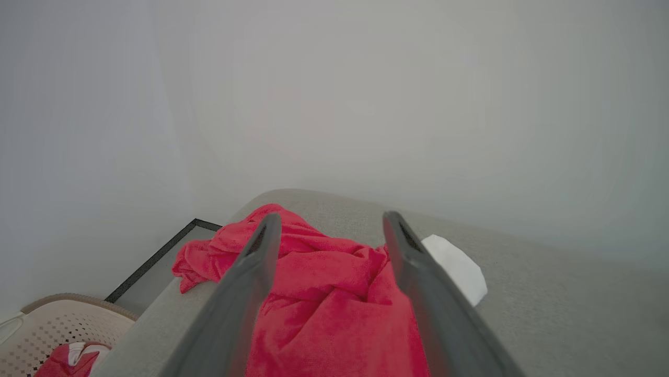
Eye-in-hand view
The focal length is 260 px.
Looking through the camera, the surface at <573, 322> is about 0.252 m away.
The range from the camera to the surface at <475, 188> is 0.516 m.
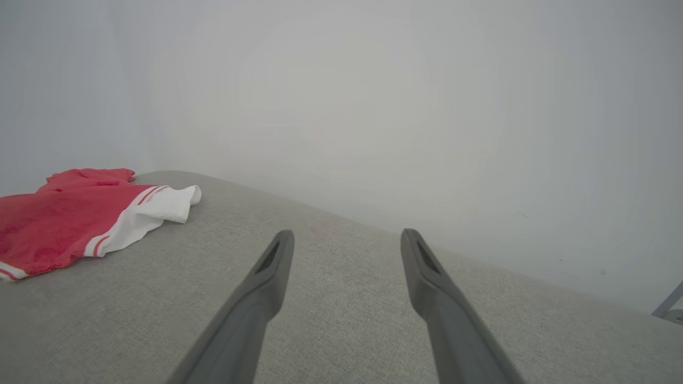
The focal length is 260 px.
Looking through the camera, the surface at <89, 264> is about 0.288 m away.
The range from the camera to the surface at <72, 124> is 0.715 m.
